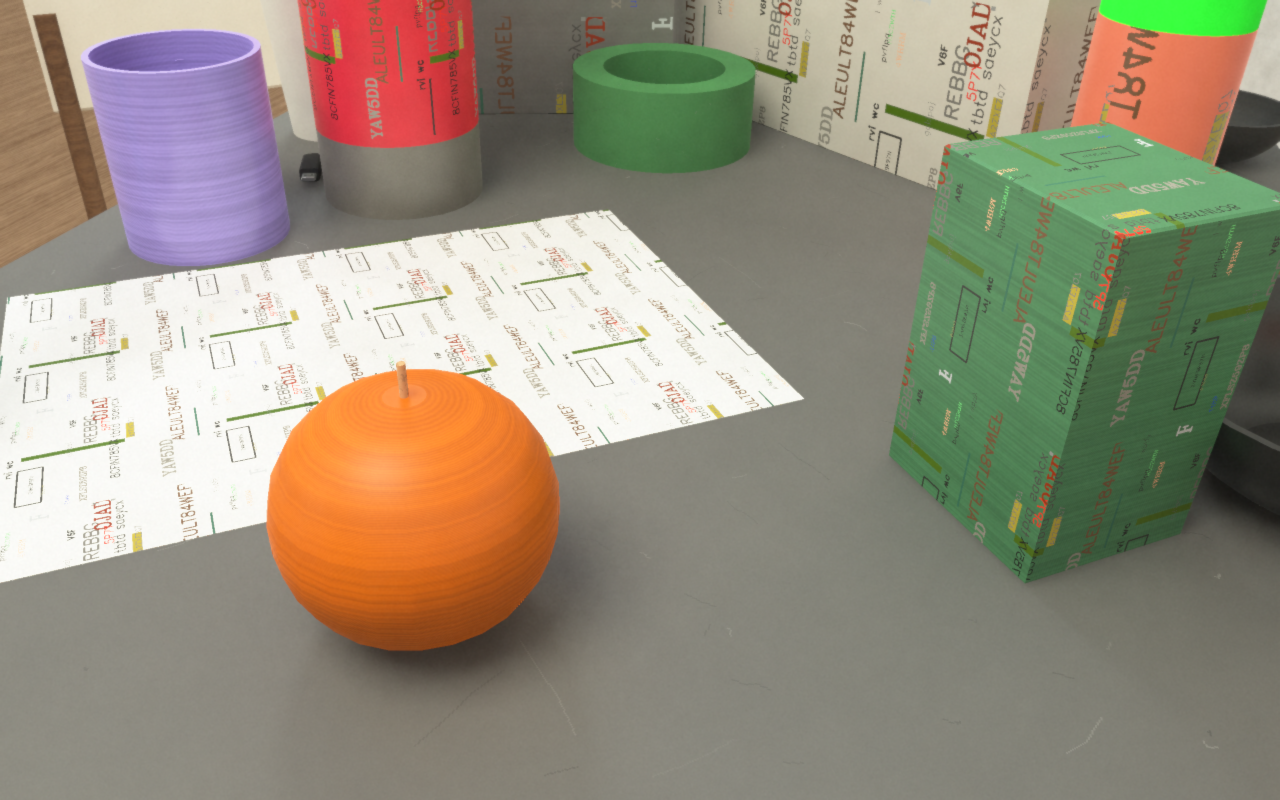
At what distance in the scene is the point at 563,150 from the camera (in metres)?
0.674

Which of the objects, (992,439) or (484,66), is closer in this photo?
(992,439)

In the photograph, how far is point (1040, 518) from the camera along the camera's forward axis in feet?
1.079

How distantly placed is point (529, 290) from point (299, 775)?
0.915ft

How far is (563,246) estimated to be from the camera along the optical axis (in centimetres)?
55.2

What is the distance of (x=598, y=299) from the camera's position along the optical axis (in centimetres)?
50.3

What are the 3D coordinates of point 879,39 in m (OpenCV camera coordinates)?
(0.140, -0.210, 0.626)

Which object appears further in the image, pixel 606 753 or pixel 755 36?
pixel 755 36

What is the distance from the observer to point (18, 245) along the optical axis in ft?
8.953

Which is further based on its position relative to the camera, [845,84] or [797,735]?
[845,84]

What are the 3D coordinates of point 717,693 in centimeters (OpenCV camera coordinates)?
(2.2, 8.3, 30.2)

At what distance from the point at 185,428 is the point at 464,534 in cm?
18.5

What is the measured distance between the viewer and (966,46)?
582 mm

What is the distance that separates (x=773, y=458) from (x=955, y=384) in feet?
0.246

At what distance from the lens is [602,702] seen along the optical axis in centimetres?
29.8

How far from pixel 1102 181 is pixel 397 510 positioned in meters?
0.219

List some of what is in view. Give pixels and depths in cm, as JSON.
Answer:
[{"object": "plug", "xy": [310, 167], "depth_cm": 61.6}]

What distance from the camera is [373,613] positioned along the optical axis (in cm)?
27.6
